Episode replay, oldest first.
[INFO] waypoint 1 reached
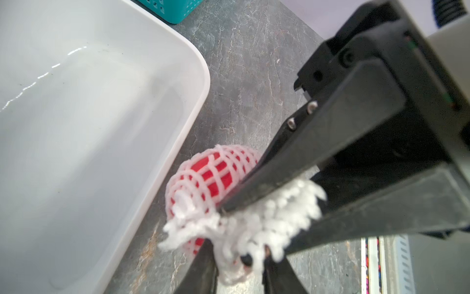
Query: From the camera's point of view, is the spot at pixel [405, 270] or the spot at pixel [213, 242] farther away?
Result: It's the spot at pixel [405, 270].
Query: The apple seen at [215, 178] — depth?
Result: That's 3.3 inches.
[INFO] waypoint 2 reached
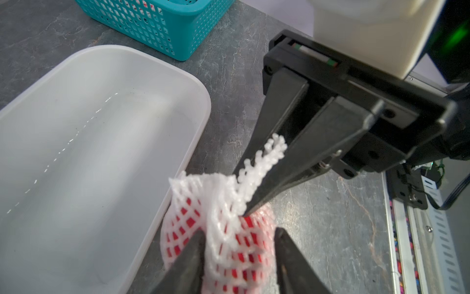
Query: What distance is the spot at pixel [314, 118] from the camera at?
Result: Depth: 3.4 inches.
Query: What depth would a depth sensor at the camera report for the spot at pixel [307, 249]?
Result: The depth is 8.7 inches.
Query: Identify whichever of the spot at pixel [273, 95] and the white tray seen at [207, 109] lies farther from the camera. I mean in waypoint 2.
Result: The white tray seen at [207, 109], I'd say.
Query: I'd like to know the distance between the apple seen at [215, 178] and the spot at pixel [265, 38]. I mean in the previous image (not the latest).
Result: It comes to 13.3 inches.
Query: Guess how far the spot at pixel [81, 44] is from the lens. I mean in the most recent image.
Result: 10.5 inches or so.
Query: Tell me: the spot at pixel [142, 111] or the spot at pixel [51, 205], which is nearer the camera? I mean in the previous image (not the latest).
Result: The spot at pixel [51, 205], it seems.
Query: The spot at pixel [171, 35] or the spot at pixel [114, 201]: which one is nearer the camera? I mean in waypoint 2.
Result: The spot at pixel [114, 201] sits closer.
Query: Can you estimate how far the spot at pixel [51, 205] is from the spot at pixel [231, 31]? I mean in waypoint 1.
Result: I'd say 12.8 inches.
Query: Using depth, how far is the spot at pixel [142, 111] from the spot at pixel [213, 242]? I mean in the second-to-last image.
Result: Roughly 6.7 inches.
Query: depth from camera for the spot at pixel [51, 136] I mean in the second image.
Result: About 7.1 inches from the camera.
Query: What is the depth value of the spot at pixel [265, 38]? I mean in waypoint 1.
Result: Roughly 13.2 inches.
